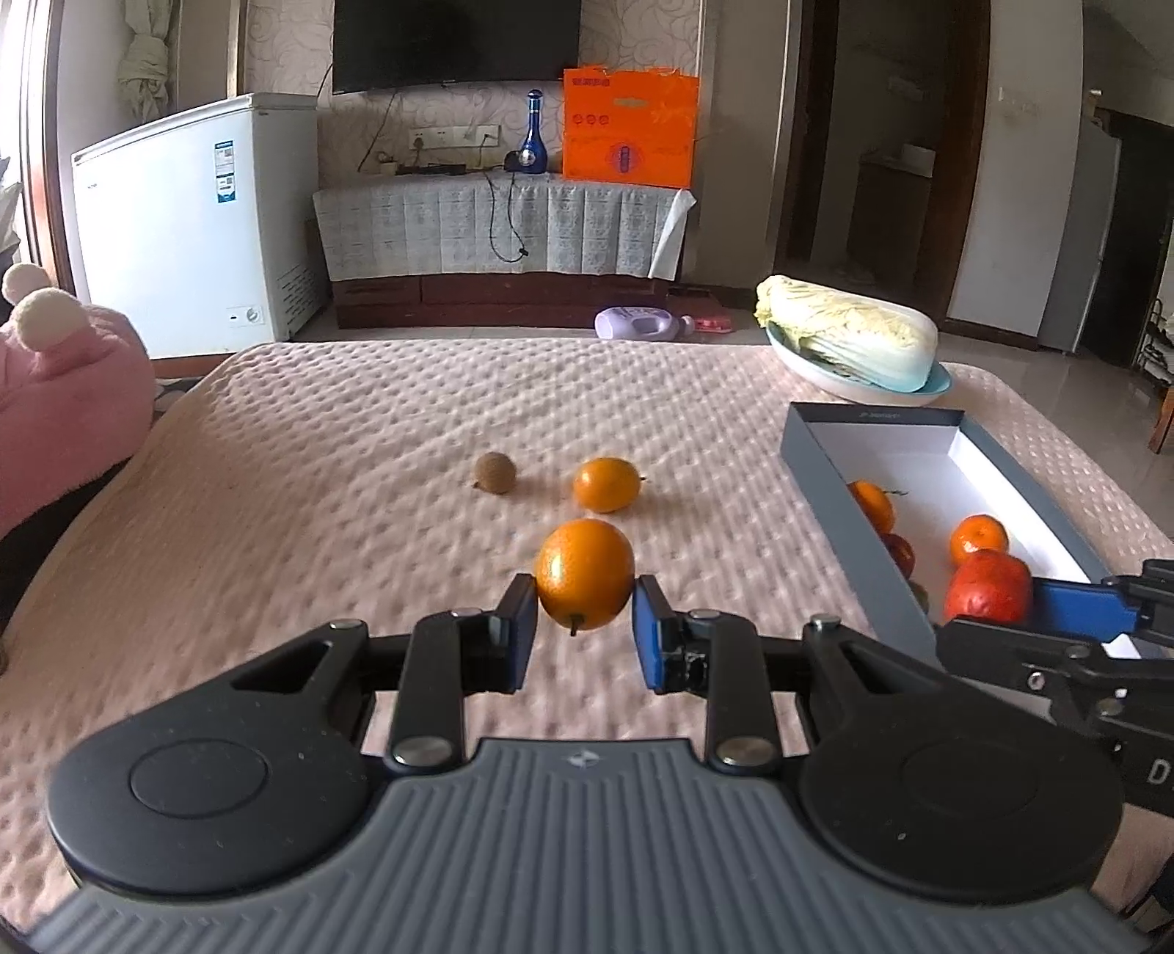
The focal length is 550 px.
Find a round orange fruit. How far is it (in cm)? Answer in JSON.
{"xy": [585, 568], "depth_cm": 14.7}
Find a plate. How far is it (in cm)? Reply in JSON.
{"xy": [821, 376], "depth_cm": 44.8}
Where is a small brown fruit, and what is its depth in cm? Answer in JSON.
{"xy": [495, 475], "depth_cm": 32.7}
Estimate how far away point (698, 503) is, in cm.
33.6
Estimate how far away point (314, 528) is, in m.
0.293
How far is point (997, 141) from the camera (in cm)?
170.9
